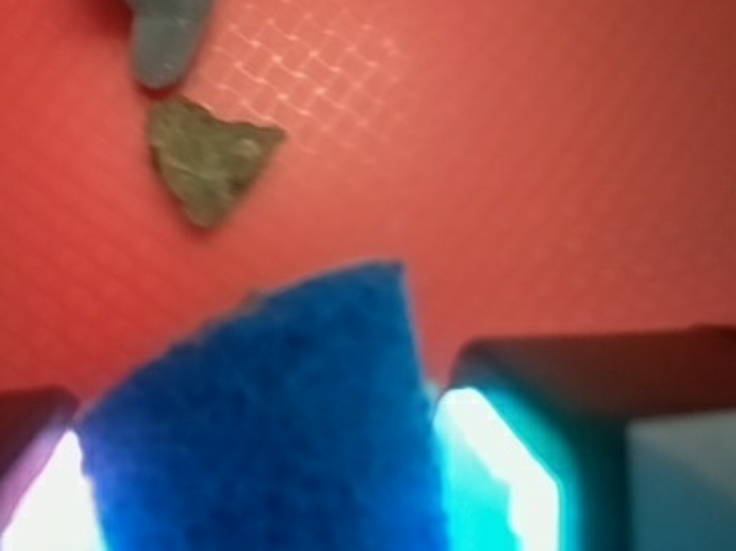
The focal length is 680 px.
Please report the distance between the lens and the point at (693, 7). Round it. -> 22 cm.
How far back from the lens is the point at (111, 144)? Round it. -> 19 cm.
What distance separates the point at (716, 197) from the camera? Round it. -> 23 cm.
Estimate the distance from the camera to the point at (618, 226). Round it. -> 22 cm.
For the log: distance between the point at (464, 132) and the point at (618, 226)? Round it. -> 6 cm.
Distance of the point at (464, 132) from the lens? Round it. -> 21 cm.
